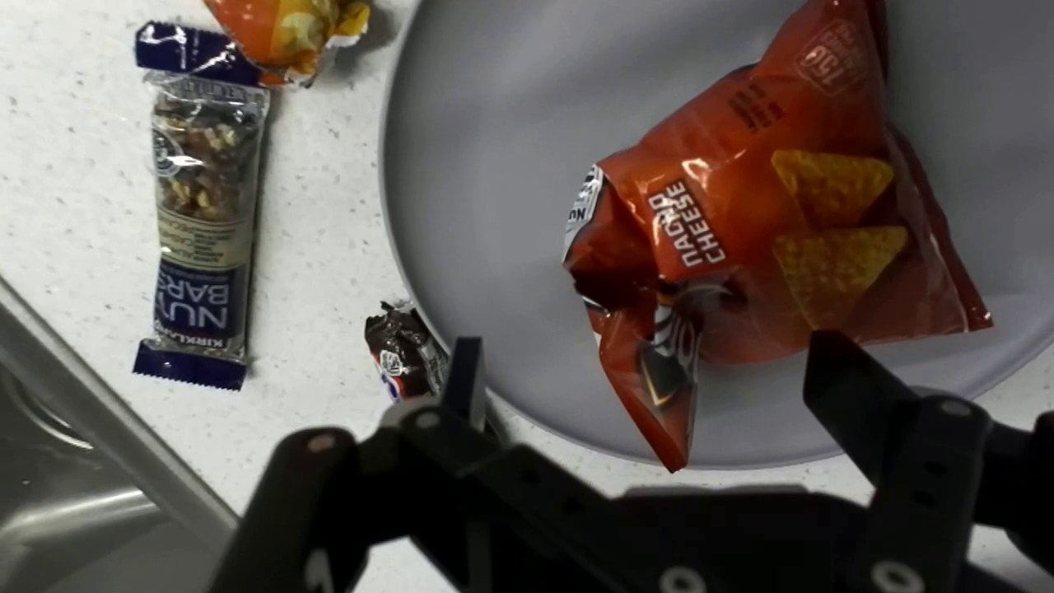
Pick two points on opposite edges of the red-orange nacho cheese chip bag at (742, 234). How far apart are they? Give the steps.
Real size ≈ 11.4 cm
Endpoints: (587, 306), (914, 156)
Size in the image = √((914 − 587)² + (306 − 156)²) = 360 px
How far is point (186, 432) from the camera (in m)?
0.327
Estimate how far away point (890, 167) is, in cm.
17.6
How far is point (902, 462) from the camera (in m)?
0.090
